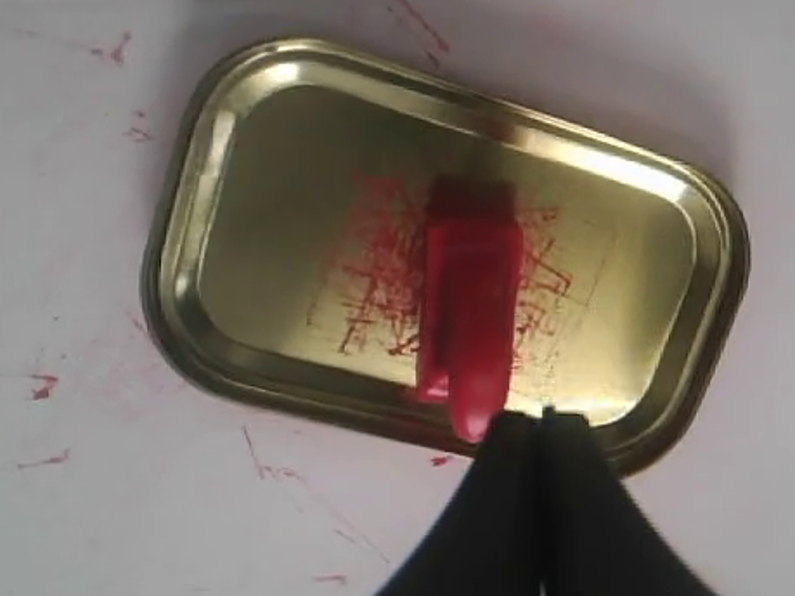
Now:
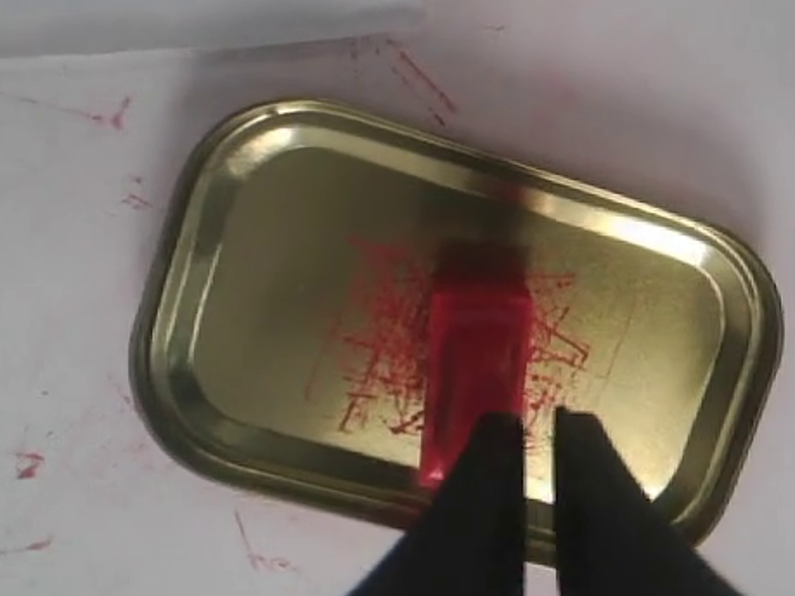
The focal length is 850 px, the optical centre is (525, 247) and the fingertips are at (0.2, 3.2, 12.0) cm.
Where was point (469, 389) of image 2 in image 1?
[463, 317]
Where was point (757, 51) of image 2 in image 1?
out of view
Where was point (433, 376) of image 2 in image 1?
[430, 305]
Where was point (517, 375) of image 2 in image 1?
[506, 303]
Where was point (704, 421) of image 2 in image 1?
[674, 343]
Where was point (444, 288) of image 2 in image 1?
[439, 221]
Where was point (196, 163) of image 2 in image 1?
[199, 99]
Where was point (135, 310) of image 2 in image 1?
[145, 241]
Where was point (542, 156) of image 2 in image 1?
[532, 96]
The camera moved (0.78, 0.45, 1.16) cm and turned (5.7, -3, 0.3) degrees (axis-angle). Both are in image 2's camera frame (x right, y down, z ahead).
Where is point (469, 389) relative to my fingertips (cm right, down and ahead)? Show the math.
In image 1: (463, 317)
Lens distortion: small
With the camera's turn undone = (463, 317) rotated by (-5.7, 3, -0.3) degrees = (508, 403)
Shift in x = 508 - 469 = 39 px
Pixels from centre = 508 - 525 = -17 px
Depth = (focal length * move right - pixels from centre * move ahead) / shift = (850 * 0.78 - (-17) * 1.16) / 39 = (663 - (-19.72)) / 39 = 682.72 / 39 = 17.5 cm
Right of the camera = (x - centre x) * depth / focal length = (469 - 525) * 17.5 / 850 = -1.2 cm
Down from the camera = (y - centre y) * depth / focal length = (389 - 247) * 17.5 / 850 = 2.9 cm
From the fingertips = (right, down, depth) - fingertips = (-1.2, 2.9, 17.5) - (0.2, 3.2, 12.0) = (-1.4, -0.3, 5.5) cm
Between the fingers? no
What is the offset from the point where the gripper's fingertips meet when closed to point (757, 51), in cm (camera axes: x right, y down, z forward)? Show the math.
In image 1: out of view, so can't triangulate
Depth by eye ~ 18.9 cm
Right of the camera = (x - centre x) * depth / focal length = (757 - 525) * 18.9 / 850 = 5.2 cm
Down from the camera = (y - centre y) * depth / focal length = (51 - 247) * 18.9 / 850 = -4.4 cm
From the fingertips = (right, down, depth) - fingertips = (5.2, -4.4, 18.9) - (0.2, 3.2, 12.0) = (5.0, -7.6, 6.9) cm
Between the fingers? no
